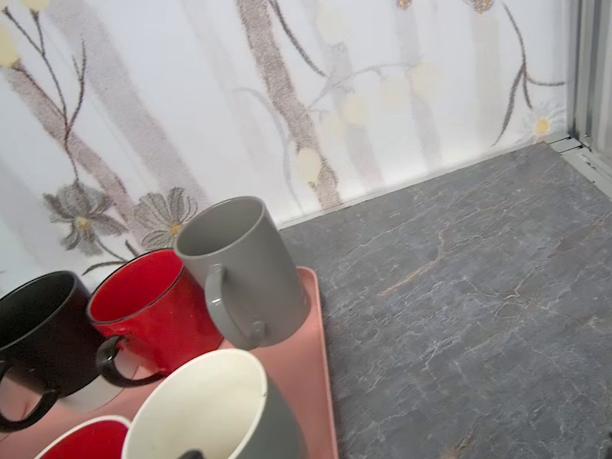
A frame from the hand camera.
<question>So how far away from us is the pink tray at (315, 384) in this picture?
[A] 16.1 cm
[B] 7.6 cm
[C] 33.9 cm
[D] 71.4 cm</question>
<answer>C</answer>
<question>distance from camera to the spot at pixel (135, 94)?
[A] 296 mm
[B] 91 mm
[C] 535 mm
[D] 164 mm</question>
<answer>C</answer>
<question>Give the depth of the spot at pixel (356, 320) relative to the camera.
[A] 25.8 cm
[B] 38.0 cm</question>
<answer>B</answer>
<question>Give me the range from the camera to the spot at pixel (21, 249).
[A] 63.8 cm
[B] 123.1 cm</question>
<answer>A</answer>
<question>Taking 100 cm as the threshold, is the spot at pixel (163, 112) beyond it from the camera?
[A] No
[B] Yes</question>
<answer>A</answer>
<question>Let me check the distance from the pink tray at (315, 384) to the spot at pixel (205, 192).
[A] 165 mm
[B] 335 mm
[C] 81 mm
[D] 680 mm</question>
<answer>B</answer>
